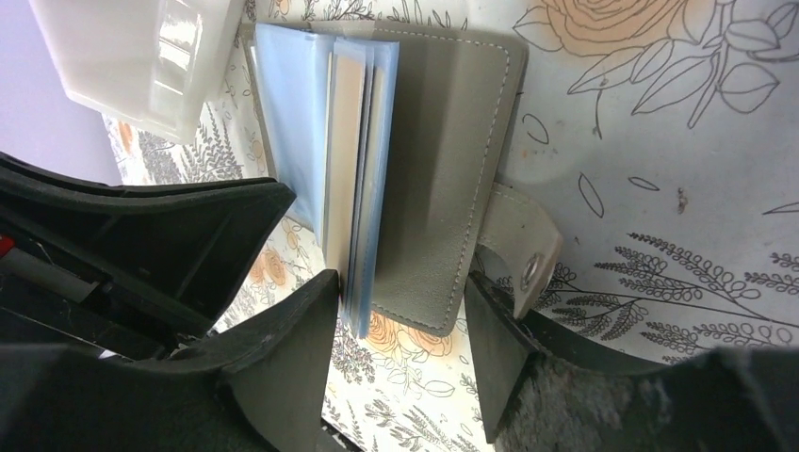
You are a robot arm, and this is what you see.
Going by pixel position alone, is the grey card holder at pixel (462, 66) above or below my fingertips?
In the shot, the grey card holder at pixel (462, 66) is above the fingertips.

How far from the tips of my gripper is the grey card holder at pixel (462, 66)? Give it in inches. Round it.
Estimated at 3 inches.

